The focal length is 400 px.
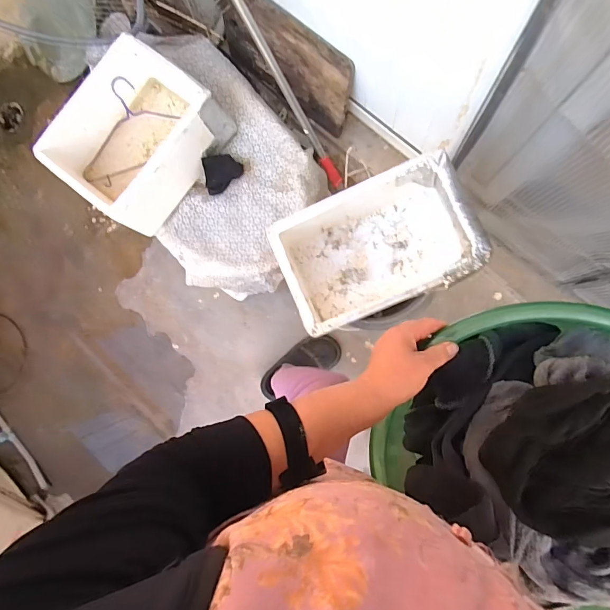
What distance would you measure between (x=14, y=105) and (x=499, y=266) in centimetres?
171.0

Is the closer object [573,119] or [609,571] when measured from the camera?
[609,571]

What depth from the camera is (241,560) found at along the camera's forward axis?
0.540 feet

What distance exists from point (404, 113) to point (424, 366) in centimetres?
79.1

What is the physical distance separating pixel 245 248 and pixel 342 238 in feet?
1.164

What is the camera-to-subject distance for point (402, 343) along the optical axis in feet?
1.349

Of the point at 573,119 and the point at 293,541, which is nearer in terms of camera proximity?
the point at 293,541

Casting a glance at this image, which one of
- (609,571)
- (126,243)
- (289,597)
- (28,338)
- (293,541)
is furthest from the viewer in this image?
(28,338)

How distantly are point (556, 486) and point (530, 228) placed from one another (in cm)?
84.8

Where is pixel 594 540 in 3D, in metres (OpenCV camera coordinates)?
(0.256, 0.208, 0.352)

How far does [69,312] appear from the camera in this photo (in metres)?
1.531

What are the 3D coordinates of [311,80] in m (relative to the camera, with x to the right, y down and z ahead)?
(0.016, -0.603, 1.069)

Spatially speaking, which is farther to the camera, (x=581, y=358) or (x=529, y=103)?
(x=529, y=103)

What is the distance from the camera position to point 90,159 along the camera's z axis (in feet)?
3.425

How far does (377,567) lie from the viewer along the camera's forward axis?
0.184 m

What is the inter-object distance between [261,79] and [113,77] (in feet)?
1.397

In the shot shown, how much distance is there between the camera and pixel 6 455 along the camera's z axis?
1425 mm

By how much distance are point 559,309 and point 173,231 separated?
96.1 centimetres

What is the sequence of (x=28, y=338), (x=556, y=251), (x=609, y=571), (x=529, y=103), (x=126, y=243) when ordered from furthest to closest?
(x=28, y=338), (x=126, y=243), (x=556, y=251), (x=529, y=103), (x=609, y=571)

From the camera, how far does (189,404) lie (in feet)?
4.296

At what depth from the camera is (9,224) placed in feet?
4.523

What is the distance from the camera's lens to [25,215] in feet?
4.524

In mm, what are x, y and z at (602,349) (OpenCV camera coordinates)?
(306, 45, 411)
